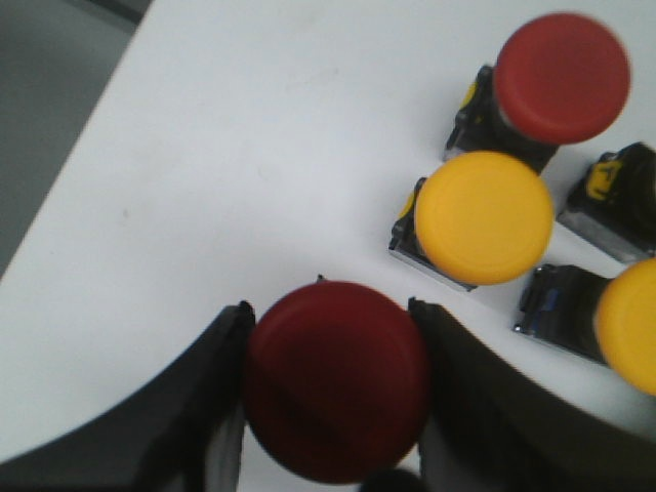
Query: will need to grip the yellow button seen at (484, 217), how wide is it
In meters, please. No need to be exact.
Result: About 0.04 meters, judging by the image.
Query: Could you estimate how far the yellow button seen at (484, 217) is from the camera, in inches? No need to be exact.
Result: Estimated at 6 inches.
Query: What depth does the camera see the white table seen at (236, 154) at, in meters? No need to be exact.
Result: Somewhere near 0.23 meters.
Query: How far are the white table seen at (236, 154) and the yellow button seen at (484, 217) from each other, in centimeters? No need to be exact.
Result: Around 12 centimeters, point to point.
